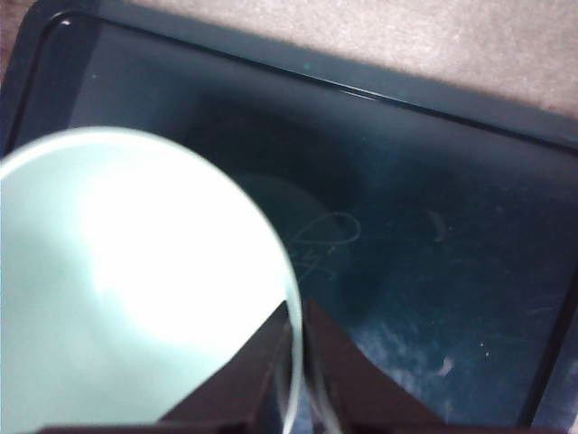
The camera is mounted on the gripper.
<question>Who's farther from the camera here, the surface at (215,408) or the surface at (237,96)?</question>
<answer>surface at (237,96)</answer>
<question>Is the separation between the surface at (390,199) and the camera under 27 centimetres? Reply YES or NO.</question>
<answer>YES</answer>
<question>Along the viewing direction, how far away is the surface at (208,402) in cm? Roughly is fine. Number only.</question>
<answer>7</answer>
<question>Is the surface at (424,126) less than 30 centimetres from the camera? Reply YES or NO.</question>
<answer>YES</answer>
